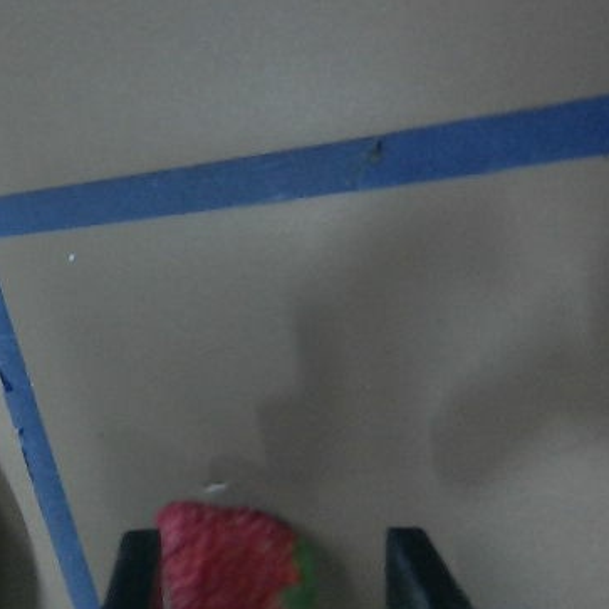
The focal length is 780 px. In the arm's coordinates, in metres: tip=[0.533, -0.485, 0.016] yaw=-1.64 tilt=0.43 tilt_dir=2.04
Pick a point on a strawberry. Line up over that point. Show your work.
Strawberry: pixel (235, 561)
Where the gripper would land: (302, 515)
Gap right in the picture ≈ -0.013 m
Gap up in the picture ≈ -0.006 m
Picture right, in the arm's axes = (cos(yaw), sin(yaw)) = (cos(-1.64), sin(-1.64)) = (-0.069, -0.998)
Picture up, in the arm's axes = (-sin(yaw), cos(yaw)) = (0.998, -0.069)
Move = gap right × picture right + gap up × picture up = -0.013 × (-0.069, -0.998) + (-0.006) × (0.998, -0.069) = (-0.005, 0.013) m
New position = tip + move = (0.533, -0.485) + (-0.005, 0.013) = (0.528, -0.472) m
Distance to move = √((-0.005)² + 0.013²) = 0.014 m
Already lined up (within 0.02 m)? 0.014 < 0.02, so yes
